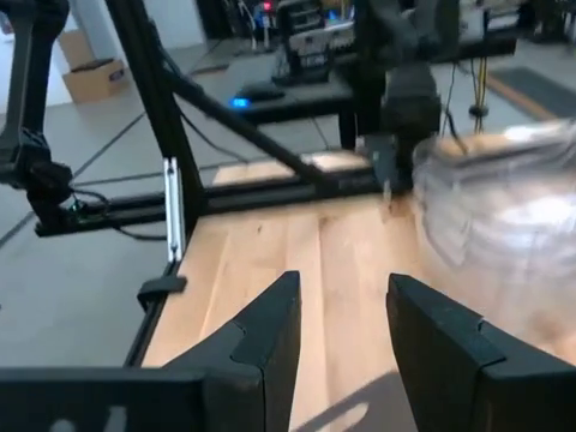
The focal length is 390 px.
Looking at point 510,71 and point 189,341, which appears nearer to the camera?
point 189,341

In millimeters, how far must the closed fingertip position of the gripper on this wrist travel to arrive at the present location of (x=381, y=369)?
291

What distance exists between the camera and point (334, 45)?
299 millimetres

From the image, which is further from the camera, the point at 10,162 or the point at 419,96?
the point at 10,162

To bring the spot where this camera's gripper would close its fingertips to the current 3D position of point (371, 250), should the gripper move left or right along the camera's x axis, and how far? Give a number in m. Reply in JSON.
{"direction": "right", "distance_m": 0.093}

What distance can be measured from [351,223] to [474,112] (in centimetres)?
92.0

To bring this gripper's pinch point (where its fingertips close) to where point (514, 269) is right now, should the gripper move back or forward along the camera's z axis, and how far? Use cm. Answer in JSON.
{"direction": "forward", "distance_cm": 19.7}

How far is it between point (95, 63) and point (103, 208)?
5246mm

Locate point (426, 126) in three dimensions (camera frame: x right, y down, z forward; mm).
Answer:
(201, -129, 548)

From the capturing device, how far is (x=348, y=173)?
2.126 ft

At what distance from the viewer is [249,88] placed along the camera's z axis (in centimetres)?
95.3

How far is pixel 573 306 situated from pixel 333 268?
262mm

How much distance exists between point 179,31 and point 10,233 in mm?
3886

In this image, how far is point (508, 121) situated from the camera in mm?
2603

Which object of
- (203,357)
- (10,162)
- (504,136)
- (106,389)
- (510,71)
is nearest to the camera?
(106,389)

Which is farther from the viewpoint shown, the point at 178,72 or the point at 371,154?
the point at 371,154

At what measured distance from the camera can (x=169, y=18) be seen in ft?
17.337

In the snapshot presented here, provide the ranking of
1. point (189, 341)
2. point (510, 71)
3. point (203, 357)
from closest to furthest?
point (203, 357) < point (189, 341) < point (510, 71)

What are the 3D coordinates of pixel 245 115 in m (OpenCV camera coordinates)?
(-0.097, -0.233, 0.913)

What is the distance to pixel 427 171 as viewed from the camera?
1.248 feet

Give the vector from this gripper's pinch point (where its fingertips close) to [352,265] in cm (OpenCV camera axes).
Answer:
(6.5, 4.4, 37.9)

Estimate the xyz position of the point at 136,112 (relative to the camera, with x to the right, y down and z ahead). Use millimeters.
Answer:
(-1670, -1148, 4393)

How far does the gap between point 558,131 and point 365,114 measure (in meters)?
0.389

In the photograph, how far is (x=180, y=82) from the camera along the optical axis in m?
0.539

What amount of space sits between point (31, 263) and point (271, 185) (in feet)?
6.656

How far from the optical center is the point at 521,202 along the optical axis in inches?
21.04

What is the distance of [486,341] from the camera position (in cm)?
6.4
